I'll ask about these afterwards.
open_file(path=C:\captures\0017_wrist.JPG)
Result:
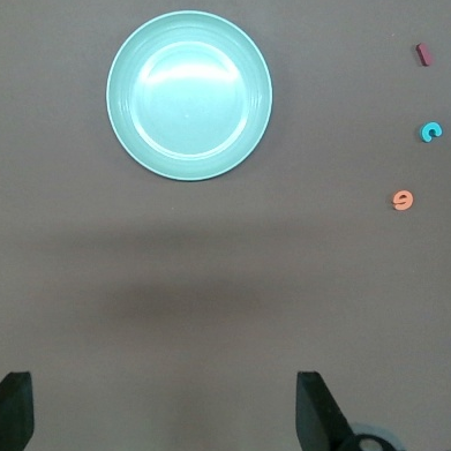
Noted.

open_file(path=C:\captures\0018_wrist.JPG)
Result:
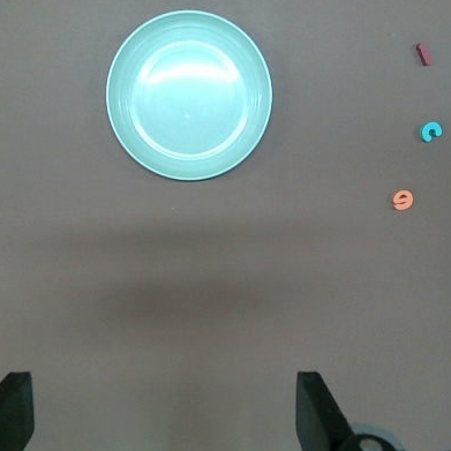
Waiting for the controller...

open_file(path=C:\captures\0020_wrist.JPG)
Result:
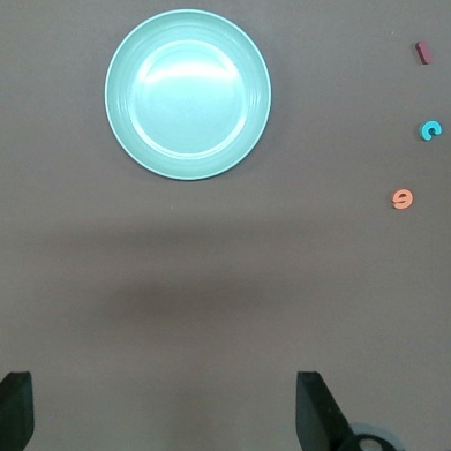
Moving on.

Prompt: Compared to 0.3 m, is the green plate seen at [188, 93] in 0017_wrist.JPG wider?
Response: No.

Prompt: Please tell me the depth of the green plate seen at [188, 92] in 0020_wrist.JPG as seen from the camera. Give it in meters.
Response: Somewhere near 0.544 m.

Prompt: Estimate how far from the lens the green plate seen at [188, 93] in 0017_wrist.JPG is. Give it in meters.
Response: I'd estimate 0.547 m.

